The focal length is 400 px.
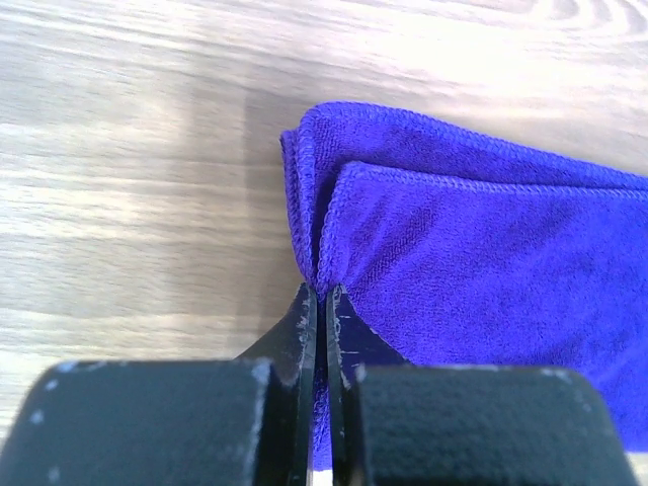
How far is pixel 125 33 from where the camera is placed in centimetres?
15.6

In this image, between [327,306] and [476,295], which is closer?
[327,306]

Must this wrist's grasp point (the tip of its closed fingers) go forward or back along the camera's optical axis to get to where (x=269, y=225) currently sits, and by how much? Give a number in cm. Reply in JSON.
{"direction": "forward", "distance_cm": 2.6}

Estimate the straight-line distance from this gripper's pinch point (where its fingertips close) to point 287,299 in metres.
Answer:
0.035

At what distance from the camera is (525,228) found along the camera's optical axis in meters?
0.192

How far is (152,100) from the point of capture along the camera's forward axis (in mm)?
160

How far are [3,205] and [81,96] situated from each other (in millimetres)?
52

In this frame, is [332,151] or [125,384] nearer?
[125,384]

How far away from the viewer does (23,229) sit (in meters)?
0.155

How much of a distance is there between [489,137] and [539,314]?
94mm

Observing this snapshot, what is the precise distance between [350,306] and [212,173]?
0.089m

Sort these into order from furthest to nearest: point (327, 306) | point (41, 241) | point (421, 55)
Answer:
point (421, 55) → point (41, 241) → point (327, 306)

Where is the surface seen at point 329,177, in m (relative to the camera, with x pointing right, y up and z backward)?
(0.001, 0.026, -0.166)

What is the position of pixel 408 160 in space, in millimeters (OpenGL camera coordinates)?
(37, 35, -176)

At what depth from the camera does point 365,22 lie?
174mm

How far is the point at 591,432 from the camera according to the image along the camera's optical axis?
0.099 feet

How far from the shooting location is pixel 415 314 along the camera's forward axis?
0.184 metres

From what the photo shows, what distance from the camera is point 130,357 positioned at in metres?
0.168

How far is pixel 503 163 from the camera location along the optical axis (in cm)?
18.5

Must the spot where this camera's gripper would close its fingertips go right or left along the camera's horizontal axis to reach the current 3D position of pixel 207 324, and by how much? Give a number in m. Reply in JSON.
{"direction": "left", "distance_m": 0.051}

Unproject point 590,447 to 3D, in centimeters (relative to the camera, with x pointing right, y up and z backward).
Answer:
(2.0, -1.6, -2.9)

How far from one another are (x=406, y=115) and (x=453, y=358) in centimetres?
11.7

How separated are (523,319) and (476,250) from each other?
0.047 metres

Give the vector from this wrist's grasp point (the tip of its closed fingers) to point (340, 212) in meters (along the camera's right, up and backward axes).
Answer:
(0.008, 0.029, -0.014)

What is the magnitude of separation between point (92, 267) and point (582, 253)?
0.766 feet

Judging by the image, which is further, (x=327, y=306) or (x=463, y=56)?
(x=463, y=56)

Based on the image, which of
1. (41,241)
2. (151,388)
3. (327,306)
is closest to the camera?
(151,388)
